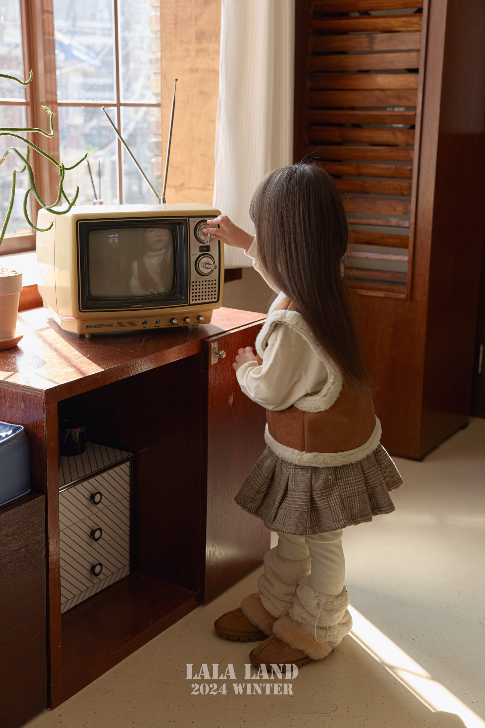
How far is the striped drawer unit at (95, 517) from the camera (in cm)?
175.1
